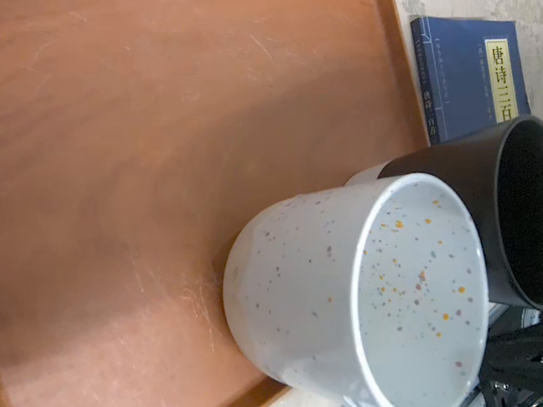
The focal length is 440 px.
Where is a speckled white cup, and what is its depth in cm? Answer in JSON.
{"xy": [353, 287], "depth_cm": 14.5}
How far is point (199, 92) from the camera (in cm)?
22.6
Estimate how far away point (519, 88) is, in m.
0.399
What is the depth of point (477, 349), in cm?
18.8
